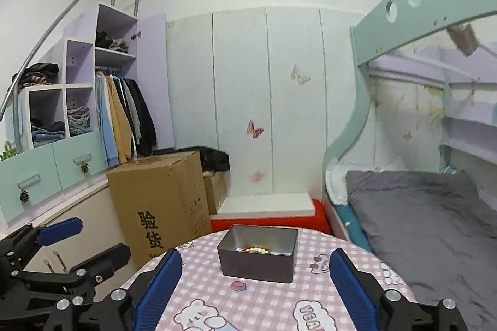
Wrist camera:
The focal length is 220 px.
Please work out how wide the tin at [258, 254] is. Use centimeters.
14.1 cm.
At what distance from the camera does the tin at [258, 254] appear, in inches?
14.6 in.
